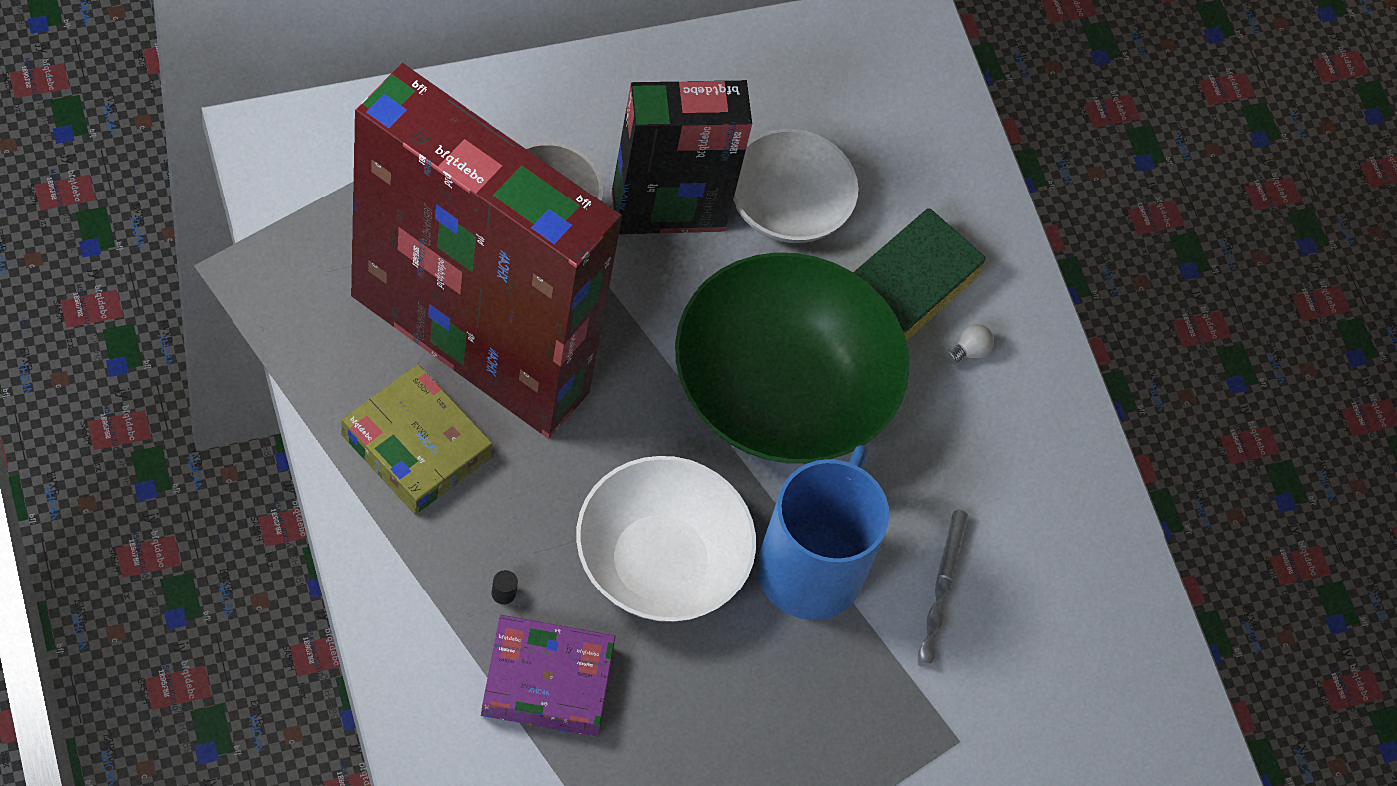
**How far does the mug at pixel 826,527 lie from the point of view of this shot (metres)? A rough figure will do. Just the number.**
2.1

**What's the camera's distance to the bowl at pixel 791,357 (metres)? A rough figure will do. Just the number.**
2.2

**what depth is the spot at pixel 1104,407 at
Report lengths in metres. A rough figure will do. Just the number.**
2.2

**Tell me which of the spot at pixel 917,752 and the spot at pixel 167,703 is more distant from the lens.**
spot at pixel 167,703

